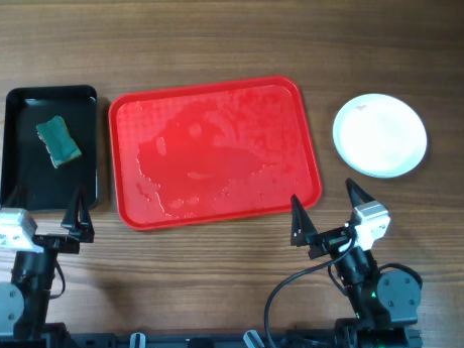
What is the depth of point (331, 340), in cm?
72.4
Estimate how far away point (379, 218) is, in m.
0.713
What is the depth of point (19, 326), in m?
0.569
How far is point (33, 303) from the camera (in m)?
0.593
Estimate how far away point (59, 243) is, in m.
0.638
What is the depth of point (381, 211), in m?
0.694
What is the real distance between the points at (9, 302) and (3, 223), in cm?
15.7
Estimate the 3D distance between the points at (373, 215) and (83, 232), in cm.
43.7
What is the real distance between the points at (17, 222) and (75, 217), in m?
0.127
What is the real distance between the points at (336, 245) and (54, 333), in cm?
42.0
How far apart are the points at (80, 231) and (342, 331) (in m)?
0.426
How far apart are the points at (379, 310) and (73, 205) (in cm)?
44.2
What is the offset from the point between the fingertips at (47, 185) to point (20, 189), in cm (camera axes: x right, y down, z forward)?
-4.6, 0.6, 1.2
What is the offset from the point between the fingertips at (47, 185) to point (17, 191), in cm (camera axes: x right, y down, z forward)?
-4.8, 0.9, 0.4
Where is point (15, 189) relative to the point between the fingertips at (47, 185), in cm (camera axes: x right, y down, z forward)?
-4.9, 0.6, -0.1
